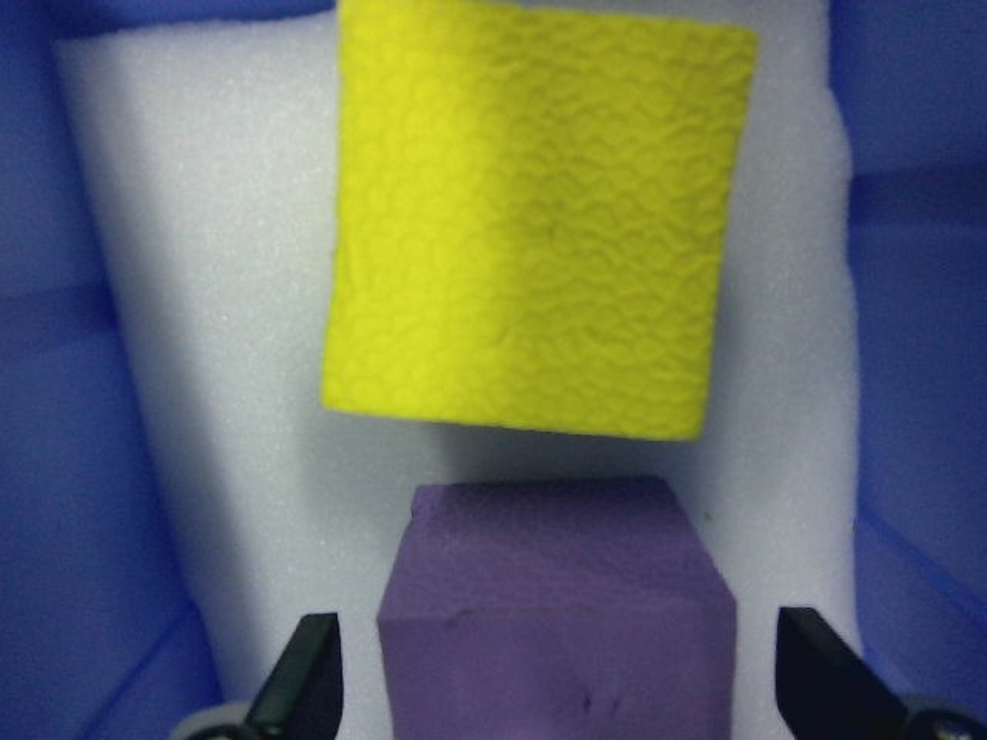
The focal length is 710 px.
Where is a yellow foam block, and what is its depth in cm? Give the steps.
Pixel: (535, 158)
Edges: (340, 199), (724, 234)
Span in the image = √((724 − 340)² + (234 − 199)²) = 386 px
True span ≈ 5.6 cm
Distance from the camera = focal length × true span ÷ span in the image = 710 × 5.6 ÷ 386 = 10.3 cm
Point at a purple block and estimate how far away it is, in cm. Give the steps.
Pixel: (552, 609)
Edges: (381, 609), (734, 609)
Span in the image = 734 − 381 = 353 px
True span ≈ 6.0 cm
Distance from the camera = focal length × true span ÷ span in the image = 710 × 6.0 ÷ 353 = 12.1 cm
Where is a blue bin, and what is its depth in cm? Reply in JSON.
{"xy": [104, 651], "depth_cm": 14.8}
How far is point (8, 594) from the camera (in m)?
0.125
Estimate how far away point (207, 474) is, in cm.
17.6
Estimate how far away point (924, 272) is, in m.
0.142
